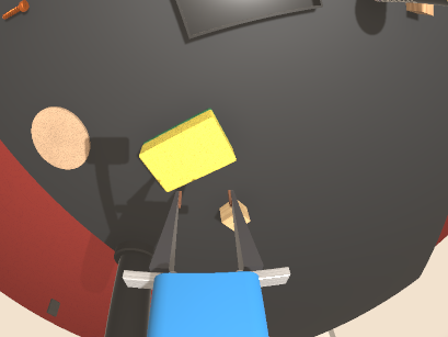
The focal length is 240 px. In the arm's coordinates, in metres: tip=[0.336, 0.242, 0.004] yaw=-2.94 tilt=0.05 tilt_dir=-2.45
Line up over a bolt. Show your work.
Bolt: at (21, 7)
Going straight down, the gripper lands at: (199, 139)
Offset right in the image: about -0.210 m
Offset up in the image: about 0.180 m
Image right, in the arm's axes = (cos(yaw), sin(yaw)) = (cos(-2.94), sin(-2.94)) = (-0.980, -0.200)
Image up, in the arm's axes = (-sin(yaw), cos(yaw)) = (0.200, -0.980)
Move = offset right * image right + offset up * image up = -0.210 * (-0.980, -0.200) + 0.180 * (0.200, -0.980) = (0.242, -0.134) m
Goal = tip + move = (0.336, 0.242) + (0.242, -0.134) = (0.578, 0.108) m
Distance to move = sqrt(0.242^2 + (-0.134)^2) = 0.277 m
Lined up to begin with (within 0.02 m)? 0.277 >= 0.02, so no
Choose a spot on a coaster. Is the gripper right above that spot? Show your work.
Coaster: at (60, 137)
Going straight down, the gripper lands at: (199, 139)
Offset right in the image: about -0.193 m
Offset up in the image: about -0.004 m
Image right, in the arm's axes = (cos(yaw), sin(yaw)) = (cos(-2.94), sin(-2.94)) = (-0.980, -0.200)
Image up, in the arm's axes = (-sin(yaw), cos(yaw)) = (0.200, -0.980)
Move = offset right * image right + offset up * image up = -0.193 * (-0.980, -0.200) + (-0.004) * (0.200, -0.980) = (0.188, 0.043) m
Goal = tip + move = (0.336, 0.242) + (0.188, 0.043) = (0.524, 0.285) m
Distance to move = sqrt(0.188^2 + 0.043^2) = 0.193 m
Lined up (within 0.02 m)? 0.193 >= 0.02, so no
